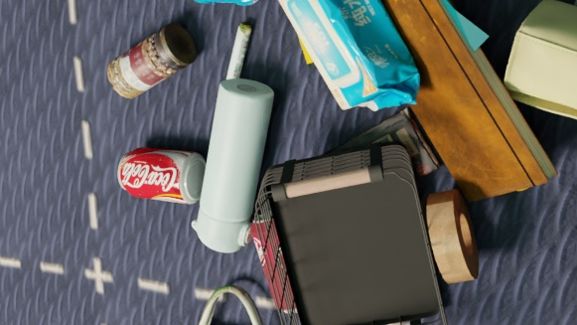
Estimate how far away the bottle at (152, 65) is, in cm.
112.5
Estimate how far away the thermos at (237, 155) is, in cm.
108.7
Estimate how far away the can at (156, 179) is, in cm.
114.5
